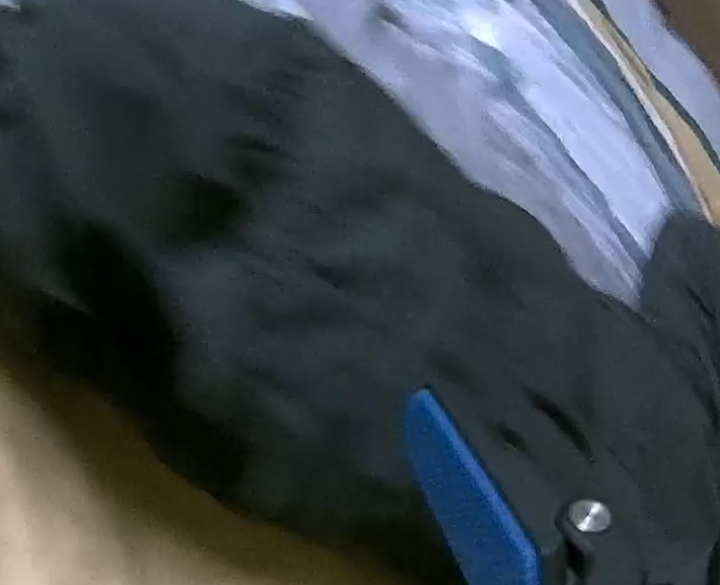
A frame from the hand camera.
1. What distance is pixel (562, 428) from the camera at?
Around 0.274 meters
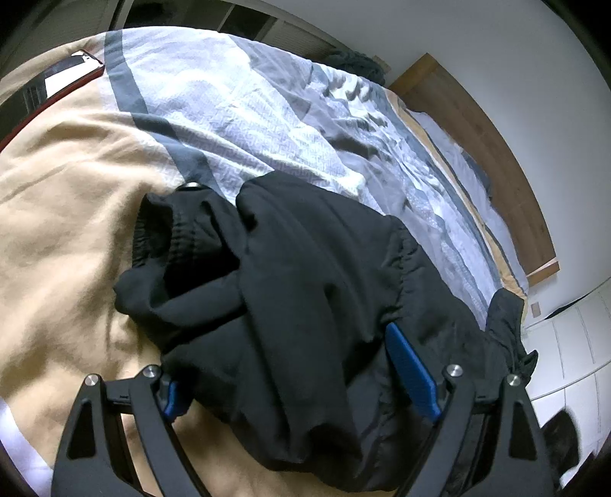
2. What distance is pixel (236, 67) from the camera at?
Around 0.218 meters
